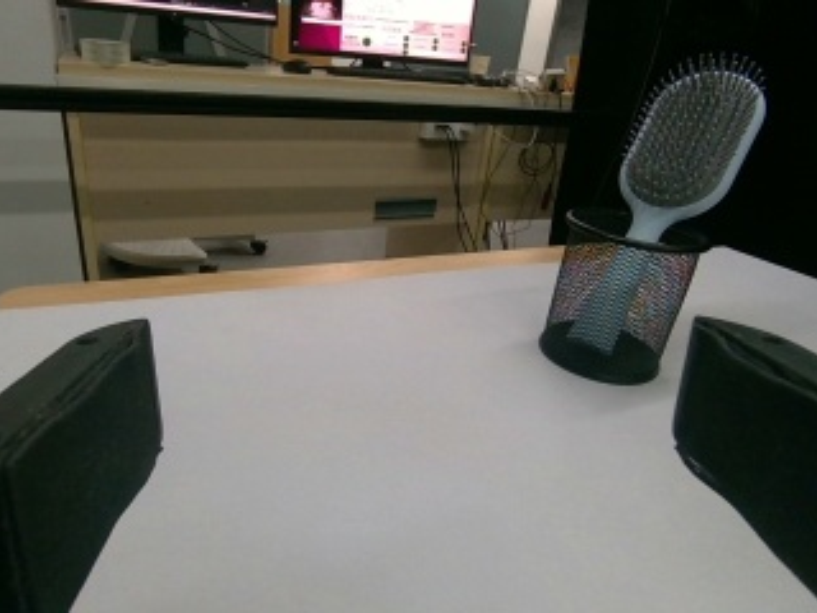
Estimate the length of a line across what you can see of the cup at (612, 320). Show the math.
Real size ≈ 9.7 cm
Edges: (596, 380), (635, 240)
Size in pixels = √((635 − 596)² + (380 − 240)²) = 145 px
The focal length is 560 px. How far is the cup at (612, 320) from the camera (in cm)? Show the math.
Depth = focal length × real size ÷ size in pixels = 560 × 9.7 ÷ 145 = 37.5 cm
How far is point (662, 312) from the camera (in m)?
0.35
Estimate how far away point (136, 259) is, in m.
1.89
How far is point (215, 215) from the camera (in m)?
1.47
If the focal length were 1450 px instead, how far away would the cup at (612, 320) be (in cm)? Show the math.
Depth = focal length × real size ÷ size in pixels = 1450 × 9.7 ÷ 145 = 97.0 cm
